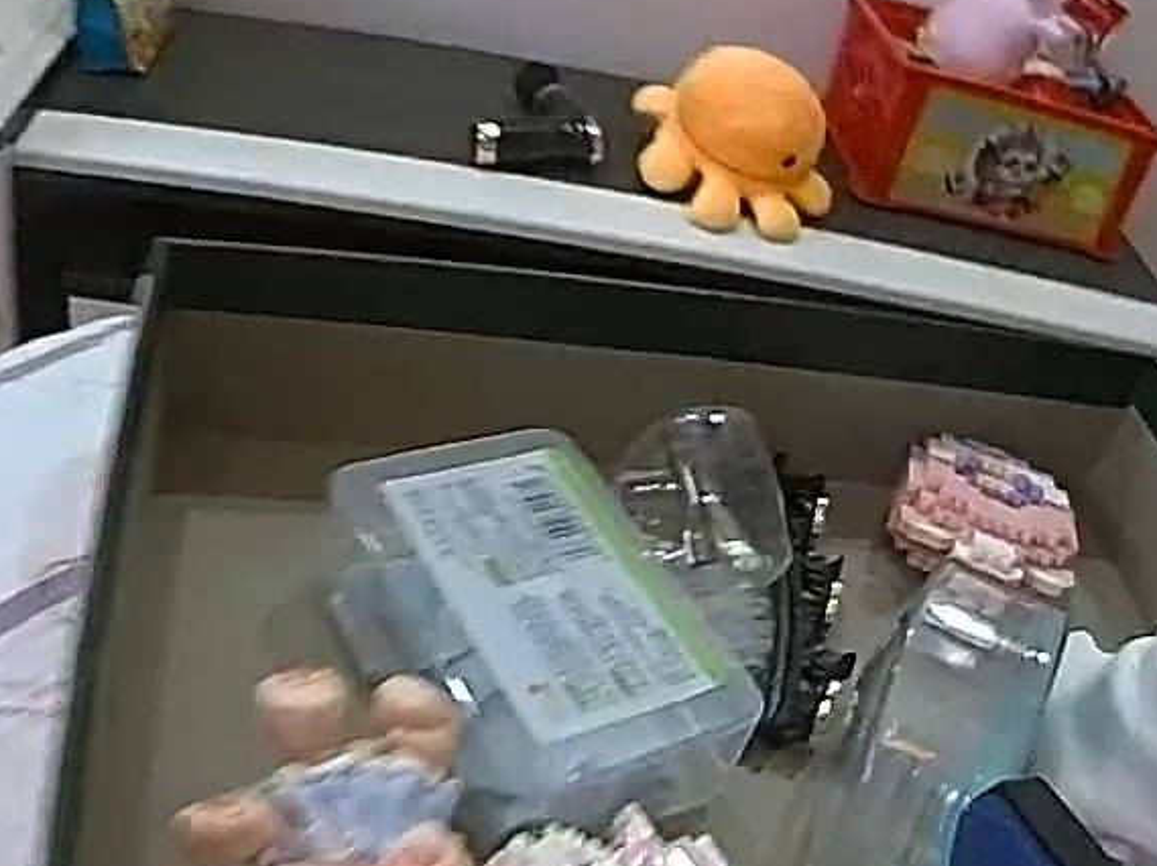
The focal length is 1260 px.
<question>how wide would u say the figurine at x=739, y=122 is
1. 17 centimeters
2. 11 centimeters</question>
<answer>1</answer>
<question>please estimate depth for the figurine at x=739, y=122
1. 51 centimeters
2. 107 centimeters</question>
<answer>2</answer>
